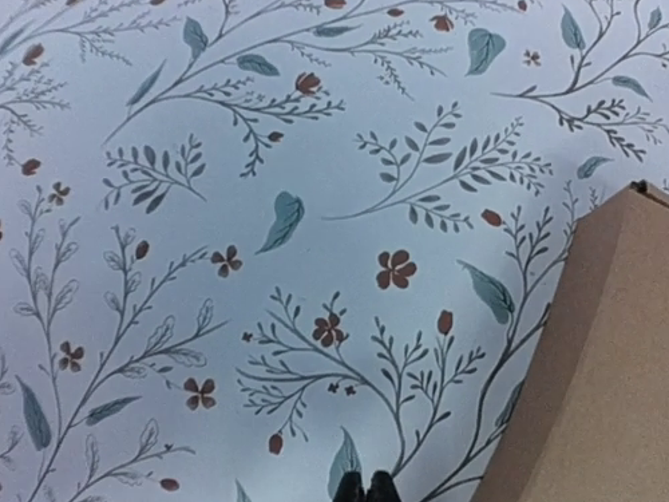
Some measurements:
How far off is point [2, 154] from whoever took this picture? 19.5 cm
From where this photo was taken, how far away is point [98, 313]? 17.8 cm
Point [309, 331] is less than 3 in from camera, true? no
